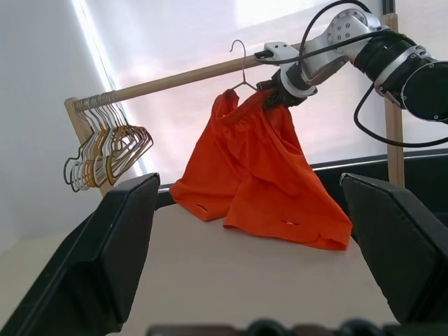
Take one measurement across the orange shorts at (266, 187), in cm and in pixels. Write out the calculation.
Real size ≈ 25.1 cm
Opposite edges: (254, 234), (288, 109)
Apparent size = sqrt((288 - 254)^2 + (234 - 109)^2) = 130 px
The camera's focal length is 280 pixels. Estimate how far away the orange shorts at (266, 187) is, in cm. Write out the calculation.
Distance = focal length * real size / apparent size = 280 * 25.1 / 130 = 54.1 cm
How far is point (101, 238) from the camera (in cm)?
6.4
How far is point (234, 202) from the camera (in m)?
0.582
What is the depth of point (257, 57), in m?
0.477
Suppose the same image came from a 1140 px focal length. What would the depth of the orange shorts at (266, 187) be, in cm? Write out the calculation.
Distance = focal length * real size / apparent size = 1140 * 25.1 / 130 = 220.1 cm
